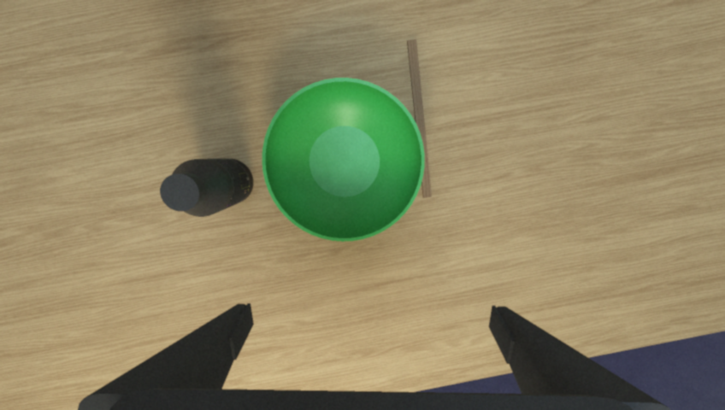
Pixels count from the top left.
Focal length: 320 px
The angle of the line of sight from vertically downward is 9 deg.
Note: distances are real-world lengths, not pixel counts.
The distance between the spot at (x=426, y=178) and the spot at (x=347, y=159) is 4 in.
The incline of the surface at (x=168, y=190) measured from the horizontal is 0 deg.
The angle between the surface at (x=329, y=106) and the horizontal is 38 deg.
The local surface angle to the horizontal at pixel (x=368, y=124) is 28 deg.
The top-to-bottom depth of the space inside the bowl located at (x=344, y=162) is 2 in.
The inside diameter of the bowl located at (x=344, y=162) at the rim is 6 in.
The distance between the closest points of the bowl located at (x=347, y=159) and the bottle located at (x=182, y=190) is 1 in.
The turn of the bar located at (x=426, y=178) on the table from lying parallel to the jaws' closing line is 83 deg.
